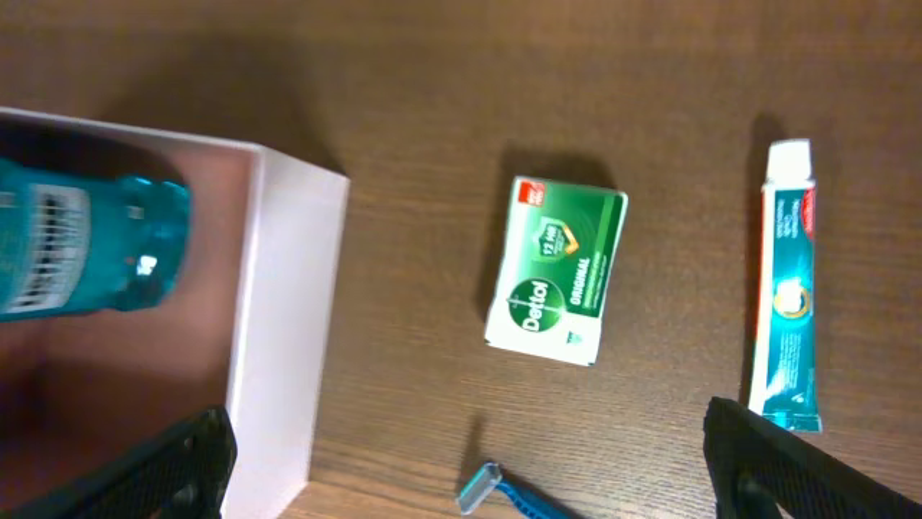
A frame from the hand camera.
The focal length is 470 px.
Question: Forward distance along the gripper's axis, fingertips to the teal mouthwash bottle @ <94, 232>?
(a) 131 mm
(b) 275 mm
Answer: a

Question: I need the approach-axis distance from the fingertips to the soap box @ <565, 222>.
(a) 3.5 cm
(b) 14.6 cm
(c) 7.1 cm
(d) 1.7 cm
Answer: b

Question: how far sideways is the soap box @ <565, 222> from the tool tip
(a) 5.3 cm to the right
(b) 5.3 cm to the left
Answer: a

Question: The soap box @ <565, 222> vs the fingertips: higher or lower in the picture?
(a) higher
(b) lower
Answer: a

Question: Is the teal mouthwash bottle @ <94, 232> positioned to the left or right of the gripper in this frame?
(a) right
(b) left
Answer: b

